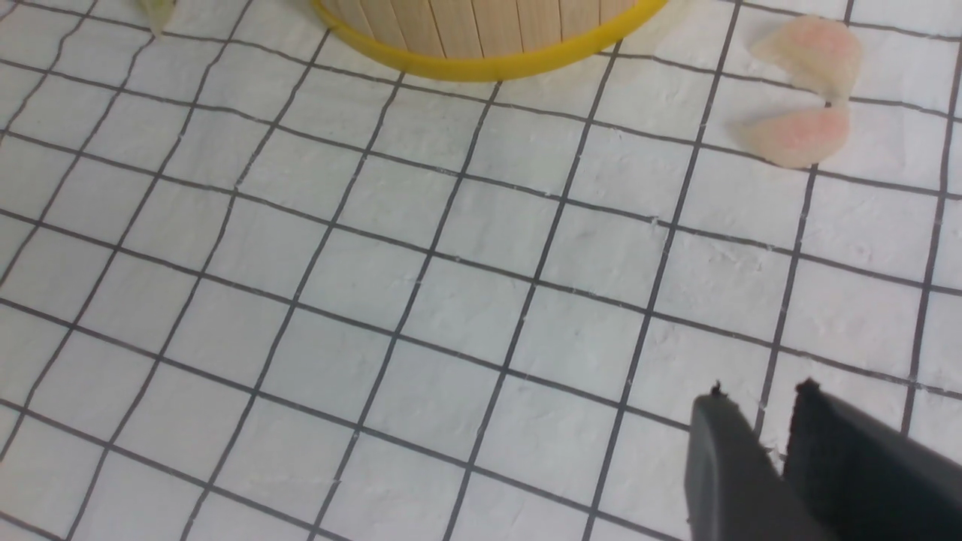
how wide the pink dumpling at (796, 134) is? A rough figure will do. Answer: 1 in
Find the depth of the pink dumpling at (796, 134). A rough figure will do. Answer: 11 in
